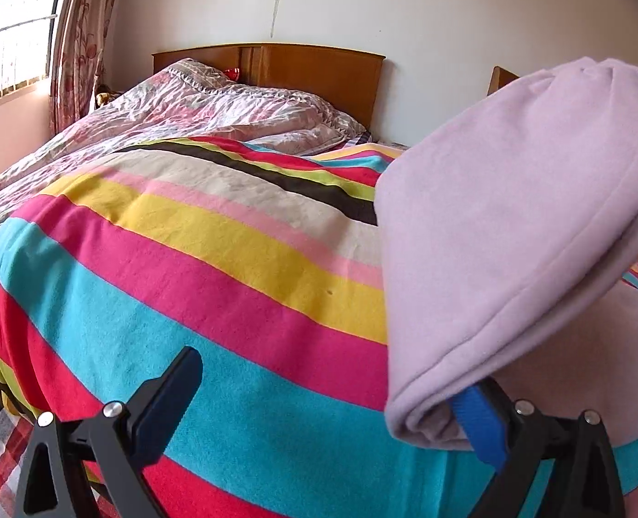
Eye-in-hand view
(1) How much farther than the surface at (x=122, y=160) is the surface at (x=381, y=150) from the camera, in cm? No need to be exact.
Solution: 22 centimeters.
(2) I'd like the distance from the camera to the surface at (x=435, y=382). Answer in cm. No need to be exact.
Solution: 8 centimeters.
(3) Say the depth of the surface at (x=330, y=172). Answer in cm. No need to be exact.
Solution: 35 centimeters.
(4) i need the depth for the surface at (x=305, y=63)
Answer in cm. No need to be exact.
Solution: 129 centimeters.
(5) the surface at (x=235, y=504) further than 4 centimeters from cam
Solution: Yes.
(6) Distance, the surface at (x=371, y=154) to the surface at (x=381, y=150), in cm? No need to be exact.
Solution: 6 centimeters.
(7) Work out how far the surface at (x=235, y=504) is from the surface at (x=305, y=63). Answer in cm. No need to be exact.
Solution: 169 centimeters.
(8) How far into the scene is the surface at (x=371, y=154), counting from the camera, in cm? No need to be exact.
Solution: 44 centimeters.
